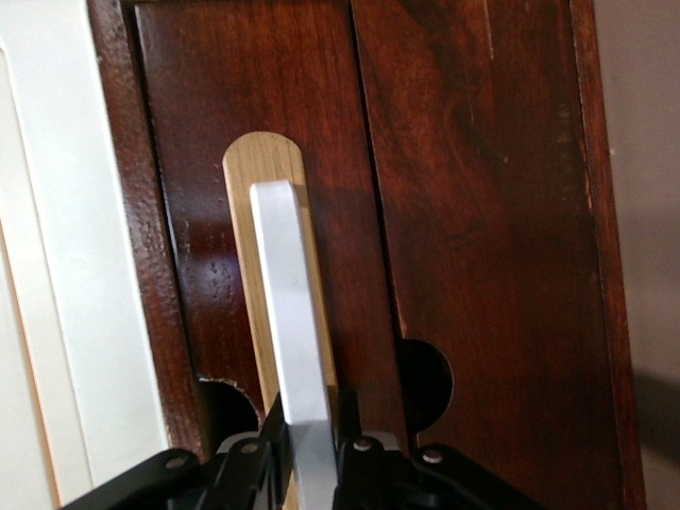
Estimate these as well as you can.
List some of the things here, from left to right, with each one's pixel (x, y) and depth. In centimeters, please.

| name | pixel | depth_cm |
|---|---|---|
| light wooden strip | [256, 156] | 14.9 |
| dark brown wooden cabinet | [454, 151] | 16.4 |

